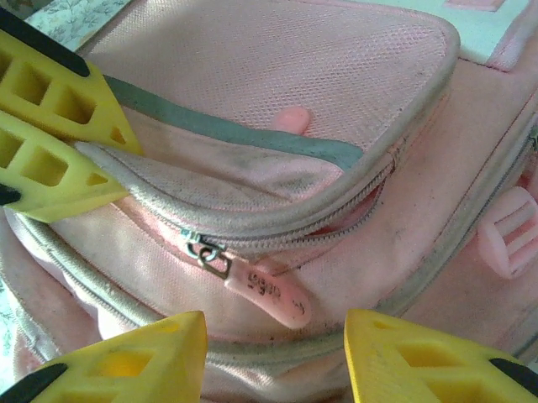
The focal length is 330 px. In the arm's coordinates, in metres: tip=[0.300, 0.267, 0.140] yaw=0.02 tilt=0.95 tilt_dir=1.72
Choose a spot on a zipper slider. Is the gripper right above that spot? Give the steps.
Zipper slider: at (273, 294)
Spot straight below the gripper: (278, 328)
Gap right in the picture ≈ -0.001 m
Gap up in the picture ≈ 0.009 m
Picture right, in the arm's axes = (cos(yaw), sin(yaw)) = (cos(0.02), sin(0.02)) = (1.000, 0.020)
Picture up, in the arm's axes = (-sin(yaw), cos(yaw)) = (-0.020, 1.000)
Move = gap right × picture right + gap up × picture up = -0.001 × (1.000, 0.020) + 0.009 × (-0.020, 1.000) = (-0.001, 0.009) m
New position = tip + move = (0.300, 0.267) + (-0.001, 0.009) = (0.299, 0.276) m
Distance to move = √((-0.001)² + 0.009²) = 0.009 m
Lined up (within 0.02 m)? 0.009 < 0.02, so yes
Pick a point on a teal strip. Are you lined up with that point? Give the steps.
Teal strip: at (342, 154)
Spot straight below the gripper: (278, 328)
Gap right in the picture ≈ 0.024 m
Gap up in the picture ≈ 0.047 m
Picture right, in the arm's axes = (cos(yaw), sin(yaw)) = (cos(0.02), sin(0.02)) = (1.000, 0.020)
Picture up, in the arm's axes = (-sin(yaw), cos(yaw)) = (-0.020, 1.000)
Move = gap right × picture right + gap up × picture up = 0.024 × (1.000, 0.020) + 0.047 × (-0.020, 1.000) = (0.023, 0.047) m
New position = tip + move = (0.300, 0.267) + (0.023, 0.047) = (0.323, 0.314) m
Distance to move = √(0.023² + 0.047²) = 0.052 m
Lined up (within 0.02 m)? 0.052 ≥ 0.02, so no
